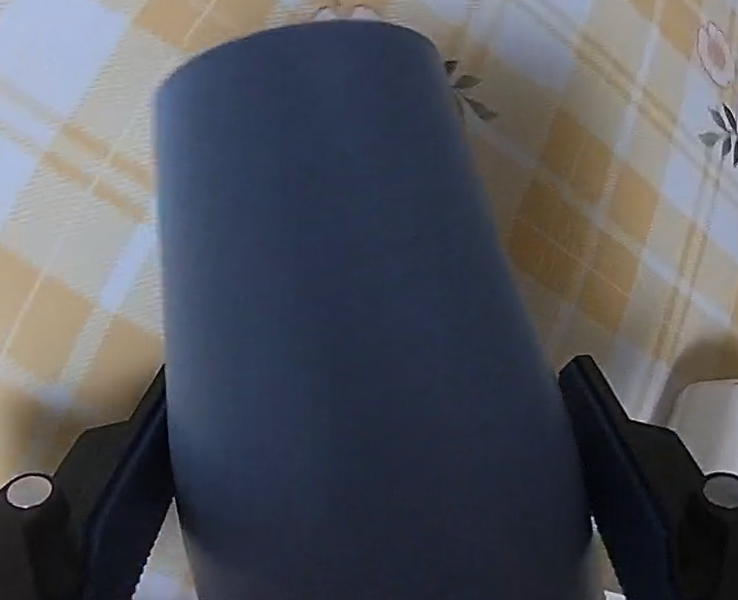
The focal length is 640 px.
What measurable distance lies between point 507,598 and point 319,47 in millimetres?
89

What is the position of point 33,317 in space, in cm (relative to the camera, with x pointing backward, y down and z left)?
(-11.5, 0.5, 6.7)

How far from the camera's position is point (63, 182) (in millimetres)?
116

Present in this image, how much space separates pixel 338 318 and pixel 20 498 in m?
0.05

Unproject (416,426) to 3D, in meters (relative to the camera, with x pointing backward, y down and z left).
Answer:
(-0.081, 0.016, -0.006)

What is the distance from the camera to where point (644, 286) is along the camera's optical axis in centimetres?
18.3

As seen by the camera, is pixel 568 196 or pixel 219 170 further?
pixel 568 196

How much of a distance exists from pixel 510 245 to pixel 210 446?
0.10 metres

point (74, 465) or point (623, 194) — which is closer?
point (74, 465)

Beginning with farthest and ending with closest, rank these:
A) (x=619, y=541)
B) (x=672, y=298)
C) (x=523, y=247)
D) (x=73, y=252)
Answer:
1. (x=672, y=298)
2. (x=523, y=247)
3. (x=73, y=252)
4. (x=619, y=541)

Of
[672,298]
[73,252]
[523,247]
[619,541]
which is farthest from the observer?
[672,298]

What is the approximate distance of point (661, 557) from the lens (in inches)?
2.73

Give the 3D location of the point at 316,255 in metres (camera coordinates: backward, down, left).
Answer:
(-0.090, -0.006, 0.007)

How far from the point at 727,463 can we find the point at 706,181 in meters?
0.10

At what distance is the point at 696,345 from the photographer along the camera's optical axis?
195 mm

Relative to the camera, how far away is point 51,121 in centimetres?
11.4

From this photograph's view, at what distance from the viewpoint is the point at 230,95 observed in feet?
0.33

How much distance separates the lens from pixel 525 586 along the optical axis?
75 mm

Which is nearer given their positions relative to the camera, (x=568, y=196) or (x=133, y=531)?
(x=133, y=531)

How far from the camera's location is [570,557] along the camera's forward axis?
82mm

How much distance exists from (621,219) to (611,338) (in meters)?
0.04

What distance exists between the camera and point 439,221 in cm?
9.6
